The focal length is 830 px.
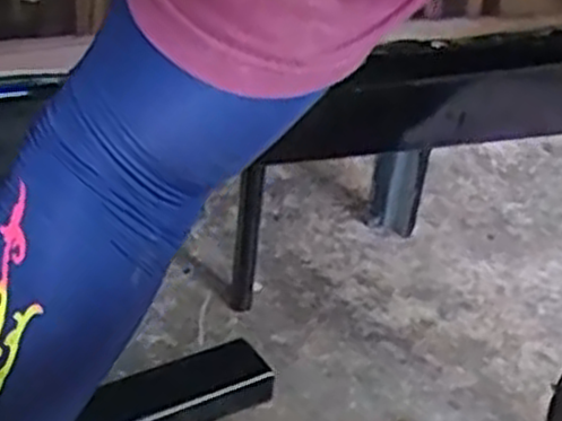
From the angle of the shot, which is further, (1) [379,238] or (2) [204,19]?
(1) [379,238]

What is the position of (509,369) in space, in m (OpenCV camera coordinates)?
(0.388, 0.276, 1.485)

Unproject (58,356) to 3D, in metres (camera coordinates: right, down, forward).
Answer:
(-0.093, 0.061, 0.339)

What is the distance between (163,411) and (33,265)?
0.271 meters

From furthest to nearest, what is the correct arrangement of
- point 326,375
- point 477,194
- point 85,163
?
1. point 477,194
2. point 326,375
3. point 85,163

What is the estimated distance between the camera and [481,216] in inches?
76.39

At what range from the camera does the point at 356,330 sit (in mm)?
1537

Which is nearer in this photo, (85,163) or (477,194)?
(85,163)

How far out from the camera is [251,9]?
0.956 feet

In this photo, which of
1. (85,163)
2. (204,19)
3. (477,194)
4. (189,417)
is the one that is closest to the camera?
(204,19)

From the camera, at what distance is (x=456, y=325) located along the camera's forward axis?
62.26 inches

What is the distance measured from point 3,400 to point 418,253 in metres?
1.520

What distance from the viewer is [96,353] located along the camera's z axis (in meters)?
0.358

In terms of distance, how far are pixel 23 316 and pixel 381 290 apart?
136.6cm

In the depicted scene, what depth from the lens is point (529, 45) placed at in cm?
72.8

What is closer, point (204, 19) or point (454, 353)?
point (204, 19)

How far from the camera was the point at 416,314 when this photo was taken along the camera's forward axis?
1.597m

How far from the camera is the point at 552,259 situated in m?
1.803

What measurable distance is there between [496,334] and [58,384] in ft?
4.354

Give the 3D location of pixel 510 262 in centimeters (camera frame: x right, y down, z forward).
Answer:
(45.6, 11.0, 176.9)

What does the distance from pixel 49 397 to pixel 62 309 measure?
0.040 m

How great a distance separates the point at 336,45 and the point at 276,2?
0.027 m

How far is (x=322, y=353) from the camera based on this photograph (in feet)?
4.806
